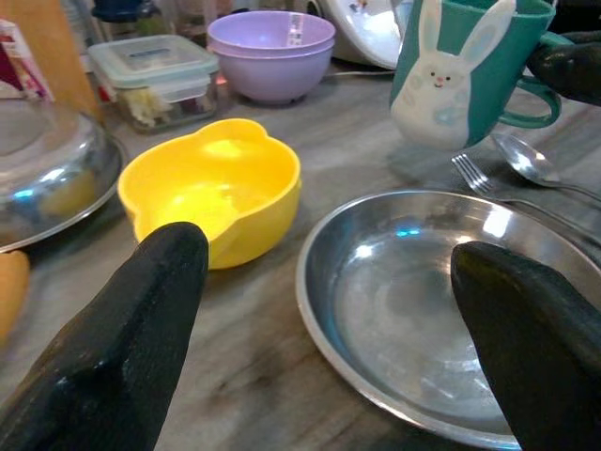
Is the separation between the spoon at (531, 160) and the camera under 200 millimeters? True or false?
False
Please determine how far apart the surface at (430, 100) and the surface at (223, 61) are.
245 millimeters
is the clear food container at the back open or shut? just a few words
shut, lid on
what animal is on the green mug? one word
rabbit
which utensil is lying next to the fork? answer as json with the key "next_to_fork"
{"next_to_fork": "spoon"}
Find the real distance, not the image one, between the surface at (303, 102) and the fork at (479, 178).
215 millimeters
